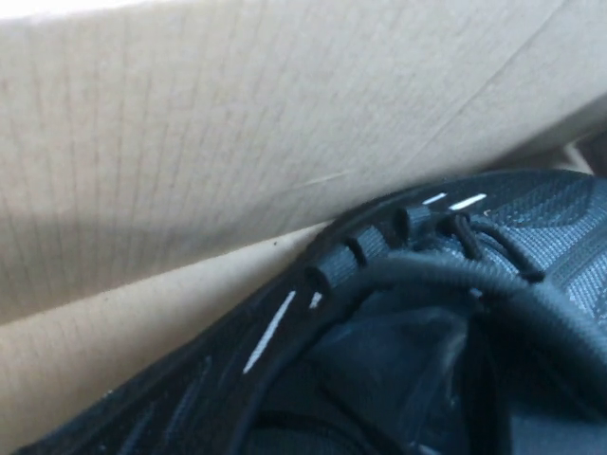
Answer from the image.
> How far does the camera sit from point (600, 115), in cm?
24.2
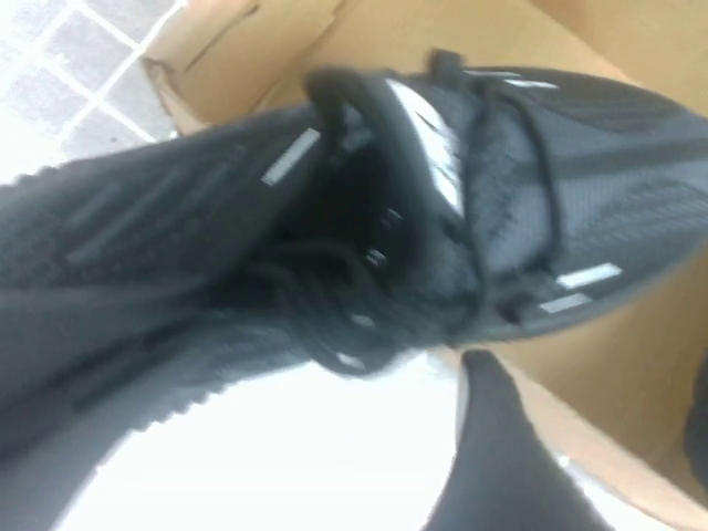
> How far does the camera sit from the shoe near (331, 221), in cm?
16.9
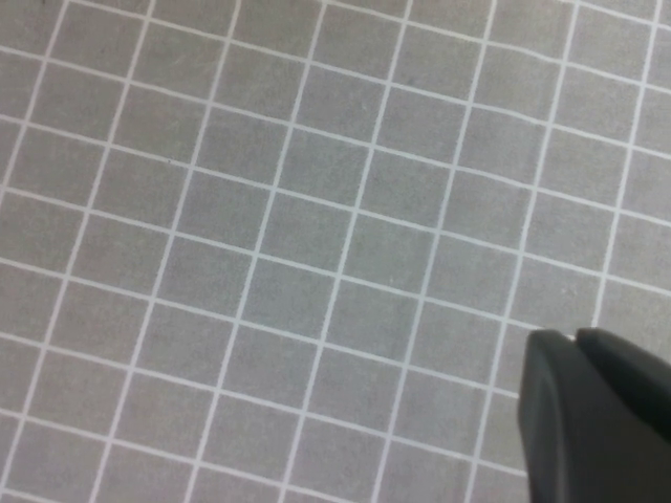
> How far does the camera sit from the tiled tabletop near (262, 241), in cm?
35.5
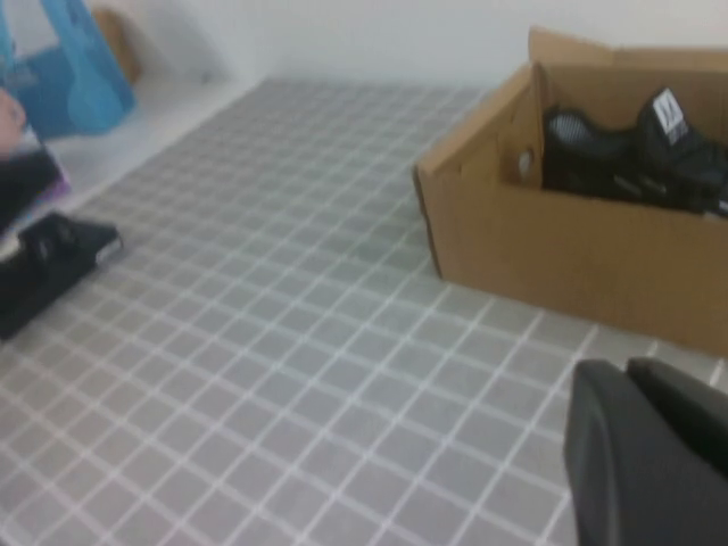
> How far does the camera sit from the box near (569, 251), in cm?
54.3
